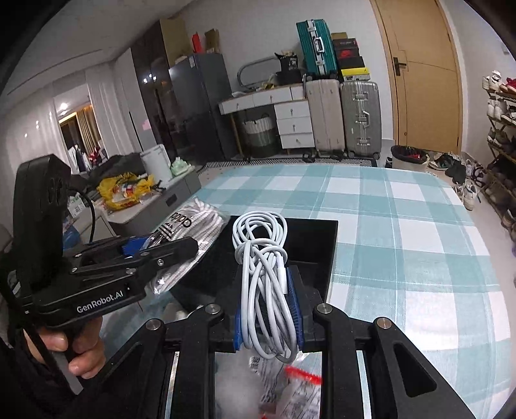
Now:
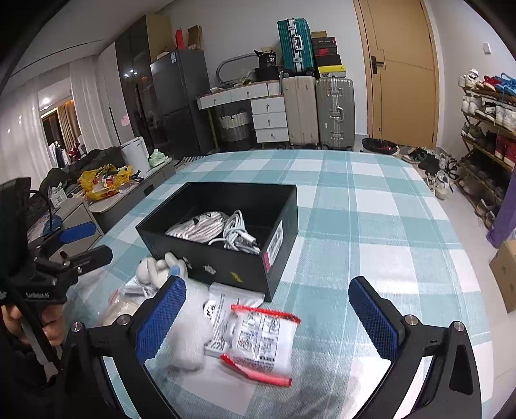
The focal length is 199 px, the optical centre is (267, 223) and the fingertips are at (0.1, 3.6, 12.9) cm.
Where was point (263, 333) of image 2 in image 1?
[310, 406]
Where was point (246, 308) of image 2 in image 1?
[301, 373]
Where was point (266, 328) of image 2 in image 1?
[314, 401]
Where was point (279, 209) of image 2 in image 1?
[328, 256]
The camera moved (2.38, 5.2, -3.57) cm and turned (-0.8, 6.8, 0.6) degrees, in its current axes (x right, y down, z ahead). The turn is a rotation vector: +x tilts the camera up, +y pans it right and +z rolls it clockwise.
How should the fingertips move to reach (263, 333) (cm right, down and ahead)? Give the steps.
In image 1: (310, 406)
Lens distortion: too large to triangulate
Estimated depth ≈ 14.1 cm
Right of the camera ≈ -0.3 cm
Down from the camera ≈ 8.8 cm
From the fingertips = (right, down, depth) − fingertips = (-0.3, 8.8, 14.1) − (0.1, 3.6, 12.9) = (-0.4, 5.2, 1.2) cm
Between the fingers? no
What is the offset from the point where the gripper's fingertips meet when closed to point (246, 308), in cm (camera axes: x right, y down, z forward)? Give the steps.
In image 1: (301, 373)
Lens distortion: too large to triangulate
Estimated depth ≈ 16.4 cm
Right of the camera ≈ -1.9 cm
Down from the camera ≈ 7.6 cm
From the fingertips = (right, down, depth) − fingertips = (-1.9, 7.6, 16.4) − (0.1, 3.6, 12.9) = (-2.0, 4.0, 3.5) cm
Between the fingers? no
